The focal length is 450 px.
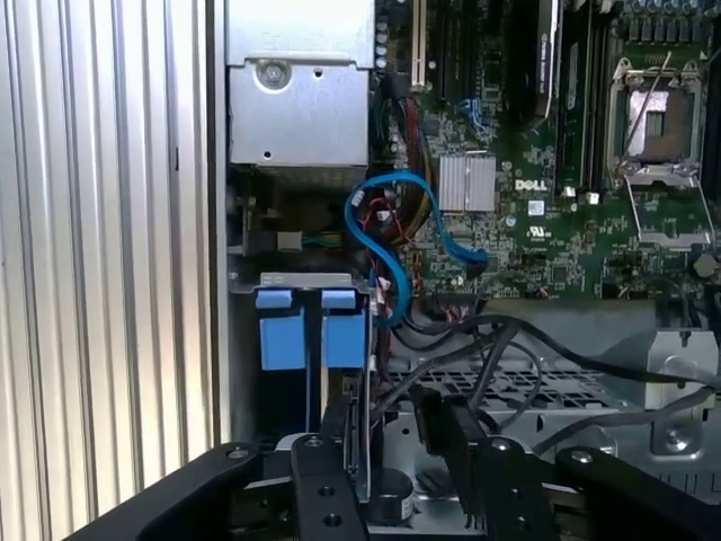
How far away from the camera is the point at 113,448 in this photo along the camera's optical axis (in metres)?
0.37

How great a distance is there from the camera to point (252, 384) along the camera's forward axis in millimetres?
285

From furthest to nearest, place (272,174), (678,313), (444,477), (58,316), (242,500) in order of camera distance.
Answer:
(678,313) → (58,316) → (444,477) → (272,174) → (242,500)

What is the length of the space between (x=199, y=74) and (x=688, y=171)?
40.4 centimetres

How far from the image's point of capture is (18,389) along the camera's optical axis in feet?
1.19

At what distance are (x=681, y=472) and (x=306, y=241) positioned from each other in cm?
29.7

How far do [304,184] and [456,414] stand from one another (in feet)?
0.61

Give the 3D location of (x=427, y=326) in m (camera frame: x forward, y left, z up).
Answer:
(0.367, -0.056, -0.041)

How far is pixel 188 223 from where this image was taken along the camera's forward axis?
36.2cm

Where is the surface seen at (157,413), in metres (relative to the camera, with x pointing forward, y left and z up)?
(0.371, 0.170, -0.114)

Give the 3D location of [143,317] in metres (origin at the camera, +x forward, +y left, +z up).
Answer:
(0.365, 0.177, -0.033)

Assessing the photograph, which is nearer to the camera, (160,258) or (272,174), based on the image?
(272,174)

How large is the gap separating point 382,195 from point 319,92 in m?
0.12

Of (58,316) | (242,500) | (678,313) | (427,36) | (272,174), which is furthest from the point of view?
(678,313)

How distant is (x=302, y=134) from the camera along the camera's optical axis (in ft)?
0.66

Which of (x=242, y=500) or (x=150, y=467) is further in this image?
(x=150, y=467)

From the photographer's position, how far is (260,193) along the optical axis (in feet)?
0.79

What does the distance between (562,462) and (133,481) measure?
380mm

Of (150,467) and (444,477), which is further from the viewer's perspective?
(150,467)

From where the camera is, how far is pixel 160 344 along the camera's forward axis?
1.206 ft

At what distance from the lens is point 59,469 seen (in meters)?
0.37

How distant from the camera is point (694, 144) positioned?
0.36 meters

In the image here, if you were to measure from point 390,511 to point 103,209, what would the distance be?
12.16 inches
